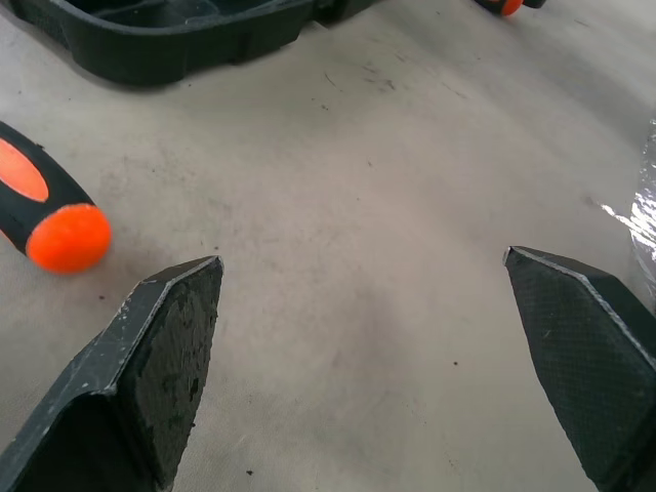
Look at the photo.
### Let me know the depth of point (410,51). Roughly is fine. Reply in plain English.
The estimated depth of point (410,51) from the camera is 25 centimetres.

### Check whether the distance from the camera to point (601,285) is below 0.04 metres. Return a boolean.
false

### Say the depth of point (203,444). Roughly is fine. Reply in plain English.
Relative to the camera, point (203,444) sits at a depth of 10 centimetres.

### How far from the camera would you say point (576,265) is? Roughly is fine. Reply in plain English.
Seen from the camera, point (576,265) lies at a depth of 8 centimetres.

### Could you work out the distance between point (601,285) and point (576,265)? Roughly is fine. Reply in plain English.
The segment joining point (601,285) and point (576,265) has a length of 1 centimetre.

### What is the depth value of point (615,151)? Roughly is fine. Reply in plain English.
From where the picture was taken, point (615,151) is about 27 centimetres away.

